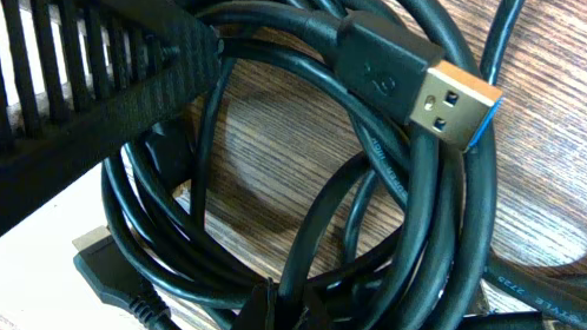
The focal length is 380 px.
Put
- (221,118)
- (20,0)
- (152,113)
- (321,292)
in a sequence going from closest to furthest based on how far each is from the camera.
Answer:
1. (20,0)
2. (152,113)
3. (321,292)
4. (221,118)

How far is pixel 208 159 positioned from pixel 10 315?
0.138 metres

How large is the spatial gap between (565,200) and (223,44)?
4.53 inches

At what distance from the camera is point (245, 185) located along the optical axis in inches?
5.56

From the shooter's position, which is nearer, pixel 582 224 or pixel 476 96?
pixel 476 96

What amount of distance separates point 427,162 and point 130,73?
0.066m

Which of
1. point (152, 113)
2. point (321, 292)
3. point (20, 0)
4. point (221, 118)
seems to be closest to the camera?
point (20, 0)

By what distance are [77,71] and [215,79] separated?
0.129ft

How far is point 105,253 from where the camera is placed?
143mm

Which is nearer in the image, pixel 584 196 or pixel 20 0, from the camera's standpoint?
pixel 20 0

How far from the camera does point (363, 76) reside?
0.255 feet

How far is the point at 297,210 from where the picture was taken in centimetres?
13.9

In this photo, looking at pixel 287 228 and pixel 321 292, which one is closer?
pixel 321 292

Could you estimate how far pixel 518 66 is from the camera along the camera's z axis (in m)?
0.115

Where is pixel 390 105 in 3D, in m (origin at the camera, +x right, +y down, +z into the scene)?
(0.020, -0.012, 0.078)

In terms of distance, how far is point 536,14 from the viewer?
11.1cm

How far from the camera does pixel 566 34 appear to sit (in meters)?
0.111

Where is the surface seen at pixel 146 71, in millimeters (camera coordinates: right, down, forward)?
(-33, -21, 84)

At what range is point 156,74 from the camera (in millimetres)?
84

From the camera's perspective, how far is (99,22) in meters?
0.071

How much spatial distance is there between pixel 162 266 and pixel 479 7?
0.132m

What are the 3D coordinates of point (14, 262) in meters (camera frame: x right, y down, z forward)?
(-0.130, 0.045, 0.174)
